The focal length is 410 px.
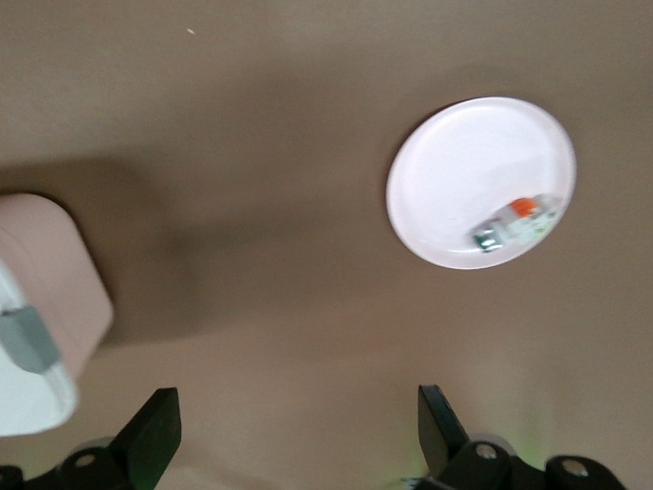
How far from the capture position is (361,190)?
443 millimetres

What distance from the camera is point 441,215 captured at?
0.451 m

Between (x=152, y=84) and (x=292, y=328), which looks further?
(x=292, y=328)

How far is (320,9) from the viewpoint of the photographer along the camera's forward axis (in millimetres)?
364

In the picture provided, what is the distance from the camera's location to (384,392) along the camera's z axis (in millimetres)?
583

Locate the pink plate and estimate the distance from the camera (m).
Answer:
(450, 172), 0.428 m

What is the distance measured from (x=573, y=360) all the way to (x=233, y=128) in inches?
20.75

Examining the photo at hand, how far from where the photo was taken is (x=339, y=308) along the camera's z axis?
1.694 ft

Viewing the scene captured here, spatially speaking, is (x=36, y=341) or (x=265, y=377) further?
(x=265, y=377)

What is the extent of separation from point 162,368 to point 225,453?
0.657 feet

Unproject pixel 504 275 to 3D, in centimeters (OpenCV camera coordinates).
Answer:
(21.5, 3.7, 48.6)

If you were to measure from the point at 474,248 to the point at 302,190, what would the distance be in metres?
0.206

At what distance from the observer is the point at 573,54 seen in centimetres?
37.4

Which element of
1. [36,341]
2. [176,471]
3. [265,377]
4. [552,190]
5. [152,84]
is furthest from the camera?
[176,471]

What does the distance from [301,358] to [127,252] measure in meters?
0.264

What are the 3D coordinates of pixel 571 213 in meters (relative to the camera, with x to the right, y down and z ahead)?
(0.272, -0.035, 0.446)

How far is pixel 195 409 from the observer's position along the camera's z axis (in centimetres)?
61.5

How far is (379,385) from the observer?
22.72 inches
